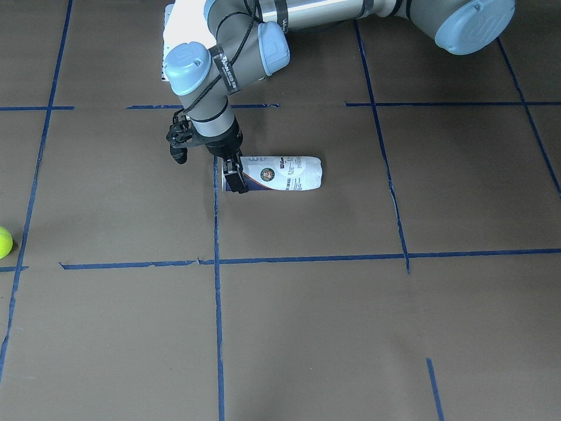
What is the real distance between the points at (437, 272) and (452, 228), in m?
0.110
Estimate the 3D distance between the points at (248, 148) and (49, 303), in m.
0.534
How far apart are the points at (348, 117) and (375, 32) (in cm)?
31.1
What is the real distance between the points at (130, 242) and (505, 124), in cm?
95.4
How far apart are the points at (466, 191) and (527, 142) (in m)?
0.231
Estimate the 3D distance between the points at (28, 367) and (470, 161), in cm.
104.4
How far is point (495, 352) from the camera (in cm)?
78.2
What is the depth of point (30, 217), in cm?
85.2
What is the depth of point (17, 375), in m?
0.731
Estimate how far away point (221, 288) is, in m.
0.812
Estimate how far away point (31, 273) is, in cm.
80.8
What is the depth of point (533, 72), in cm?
108.2
